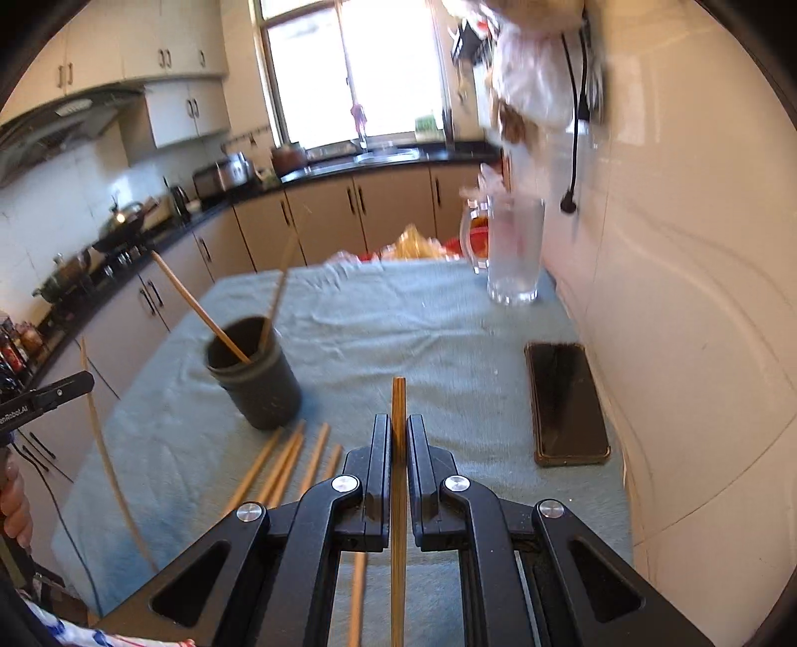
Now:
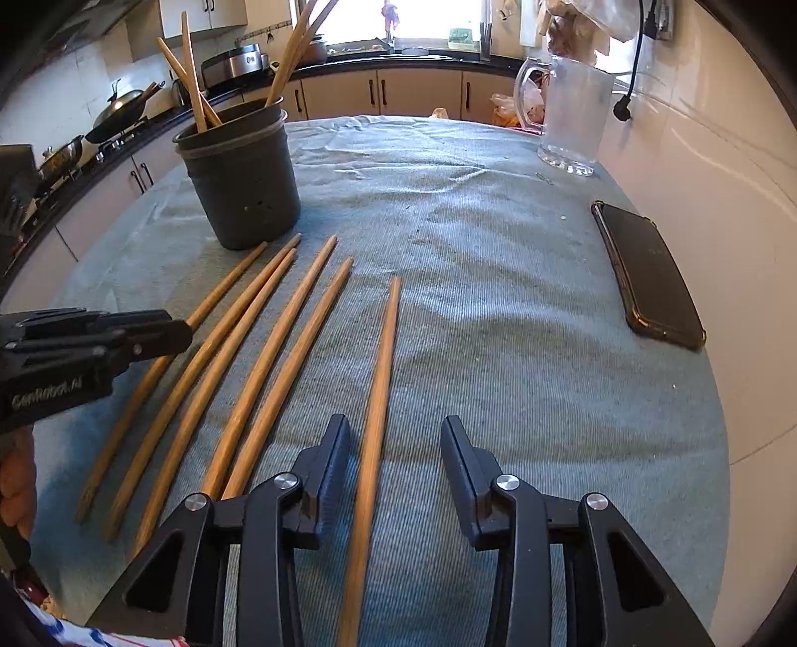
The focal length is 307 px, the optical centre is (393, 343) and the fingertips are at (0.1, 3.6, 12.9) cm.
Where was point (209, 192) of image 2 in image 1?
[238, 400]
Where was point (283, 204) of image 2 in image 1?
[289, 400]
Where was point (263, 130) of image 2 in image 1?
[268, 364]
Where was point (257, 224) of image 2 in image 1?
[273, 415]
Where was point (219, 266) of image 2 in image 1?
[251, 442]
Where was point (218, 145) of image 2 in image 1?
[240, 378]
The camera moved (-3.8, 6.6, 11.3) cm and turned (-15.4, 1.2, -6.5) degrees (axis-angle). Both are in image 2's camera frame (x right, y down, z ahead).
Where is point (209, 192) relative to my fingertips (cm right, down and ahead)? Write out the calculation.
In image 1: (238, 400)
Lens distortion: too large to triangulate
Depth by eye ≈ 16.3 cm
Right of the camera ≈ -12.5 cm
Down from the camera ≈ -10.4 cm
Offset = (right, down, depth) − fingertips = (-12.5, -10.4, 16.3) − (0.1, 3.6, 12.9) = (-12.6, -14.0, 3.4) cm
Between the fingers? no
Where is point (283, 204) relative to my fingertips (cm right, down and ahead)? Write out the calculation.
In image 1: (289, 400)
Lens distortion: too large to triangulate
Depth by eye ≈ 19.8 cm
Right of the camera ≈ -8.1 cm
Down from the camera ≈ -10.2 cm
Offset = (right, down, depth) − fingertips = (-8.1, -10.2, 19.8) − (0.1, 3.6, 12.9) = (-8.2, -13.8, 6.9) cm
Between the fingers? no
